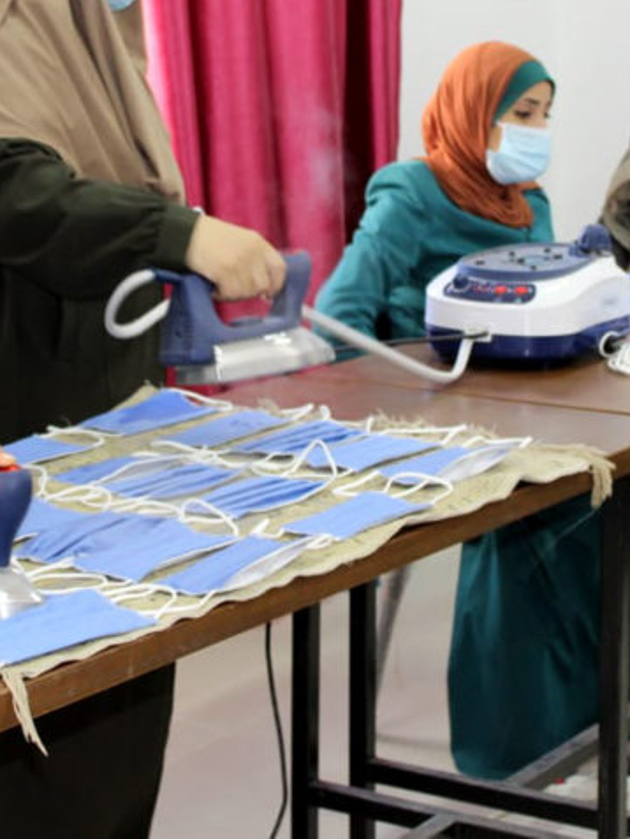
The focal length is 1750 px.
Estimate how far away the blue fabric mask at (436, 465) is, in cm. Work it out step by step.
Edges: (378, 473), (511, 446)
True span ≈ 13.5 cm
Apparent span = √((511 - 378)² + (473 - 446)²) = 136 px
Depth = focal length · true span / apparent span = 1750 · 13.5 / 136 = 173.7 cm
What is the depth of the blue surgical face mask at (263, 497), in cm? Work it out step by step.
Edges: (207, 507), (319, 479)
True span ≈ 10.8 cm
Apparent span = √((319 - 207)² + (507 - 479)²) = 115 px
Depth = focal length · true span / apparent span = 1750 · 10.8 / 115 = 164.3 cm
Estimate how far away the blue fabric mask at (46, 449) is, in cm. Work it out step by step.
Edges: (13, 457), (93, 438)
True span ≈ 8.6 cm
Apparent span = √((93 - 13)² + (457 - 438)²) = 82 px
Depth = focal length · true span / apparent span = 1750 · 8.6 / 82 = 183.5 cm
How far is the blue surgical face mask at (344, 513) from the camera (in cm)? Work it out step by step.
Edges: (282, 531), (422, 505)
True span ≈ 12.8 cm
Apparent span = √((422 - 282)² + (531 - 505)²) = 142 px
Depth = focal length · true span / apparent span = 1750 · 12.8 / 142 = 157.7 cm
